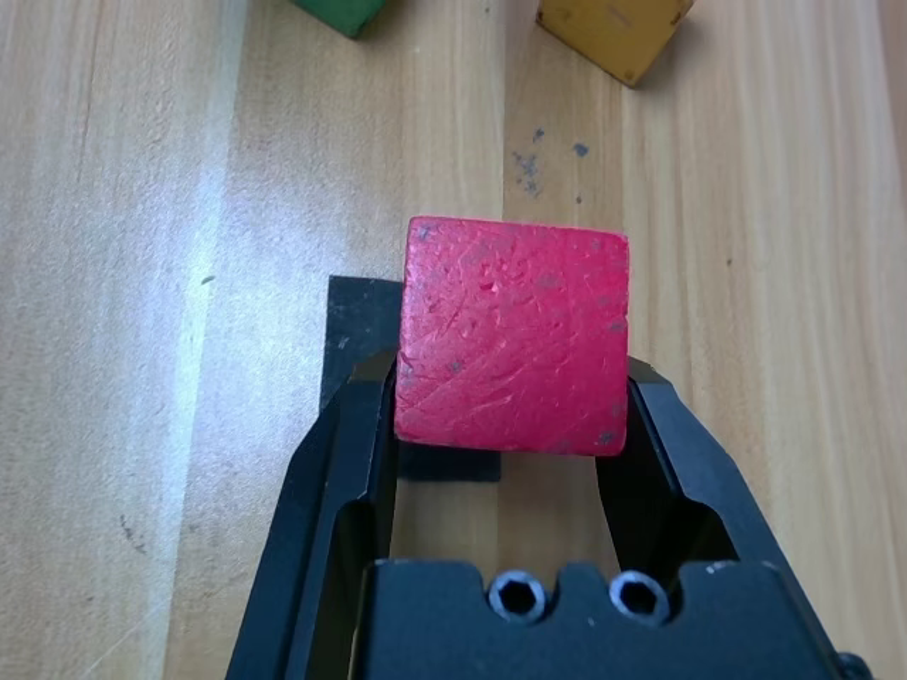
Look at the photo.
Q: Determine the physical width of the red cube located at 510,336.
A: Roughly 1.6 in
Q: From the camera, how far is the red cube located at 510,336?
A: Roughly 3.9 in
